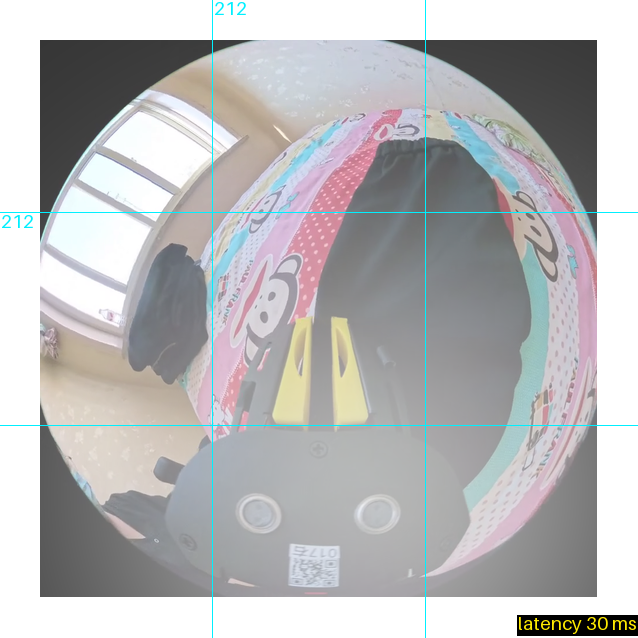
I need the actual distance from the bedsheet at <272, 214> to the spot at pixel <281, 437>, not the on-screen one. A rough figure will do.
Close to 20 inches.
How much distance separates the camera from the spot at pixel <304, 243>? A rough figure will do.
11 inches or so.
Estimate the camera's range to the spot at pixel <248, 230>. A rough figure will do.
Close to 17 inches.
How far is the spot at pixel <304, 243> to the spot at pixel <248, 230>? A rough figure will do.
It's about 12 inches.
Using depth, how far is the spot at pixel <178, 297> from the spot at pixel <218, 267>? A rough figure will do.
Best guess: 6 inches.
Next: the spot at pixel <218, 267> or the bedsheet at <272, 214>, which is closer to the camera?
Going with the bedsheet at <272, 214>.
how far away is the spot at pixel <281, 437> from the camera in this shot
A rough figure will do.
I'd estimate 2 inches.
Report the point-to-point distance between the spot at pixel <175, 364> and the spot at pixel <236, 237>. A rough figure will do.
roughly 18 inches
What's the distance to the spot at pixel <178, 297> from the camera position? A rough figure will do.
About 14 inches.
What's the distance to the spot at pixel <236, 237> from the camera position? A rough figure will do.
Somewhere near 18 inches.
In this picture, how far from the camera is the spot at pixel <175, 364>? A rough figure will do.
I'd say 15 inches.
